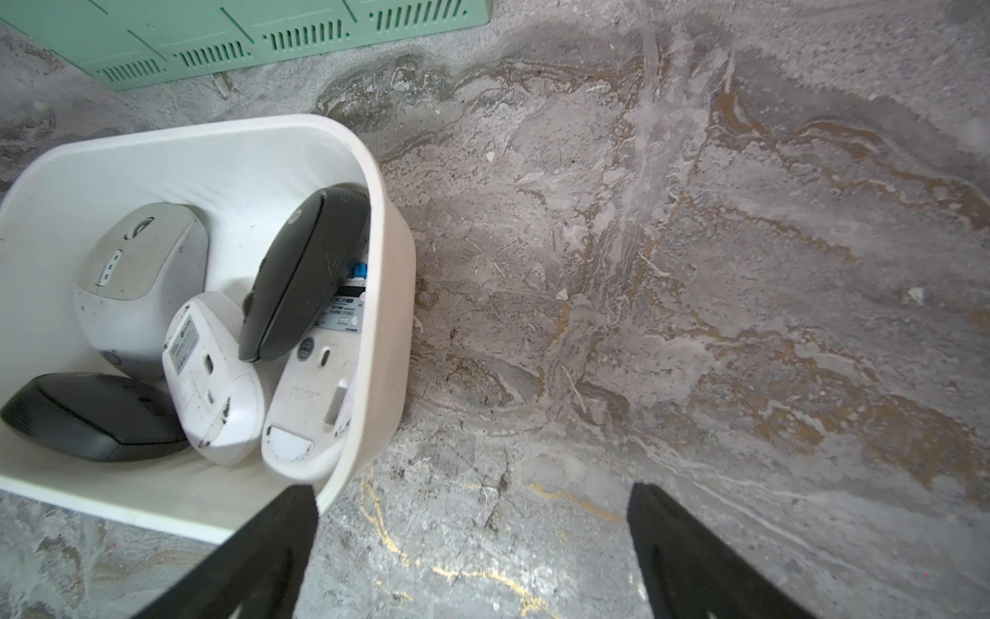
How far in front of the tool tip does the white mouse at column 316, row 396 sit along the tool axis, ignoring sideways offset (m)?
0.062 m
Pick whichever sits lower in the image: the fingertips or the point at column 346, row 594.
the point at column 346, row 594
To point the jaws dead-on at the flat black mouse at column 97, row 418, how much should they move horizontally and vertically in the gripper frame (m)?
left 0.189 m and down 0.036 m
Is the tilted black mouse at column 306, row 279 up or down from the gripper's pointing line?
up
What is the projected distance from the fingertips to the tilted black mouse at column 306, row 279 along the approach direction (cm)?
8.3 cm
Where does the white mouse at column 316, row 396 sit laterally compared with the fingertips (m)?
left 0.075 m
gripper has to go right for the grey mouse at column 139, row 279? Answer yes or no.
no
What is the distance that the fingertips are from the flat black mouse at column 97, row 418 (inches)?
8.0 in
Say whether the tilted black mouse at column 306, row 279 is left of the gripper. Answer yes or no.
yes
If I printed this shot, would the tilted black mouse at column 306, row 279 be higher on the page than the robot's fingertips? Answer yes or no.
yes
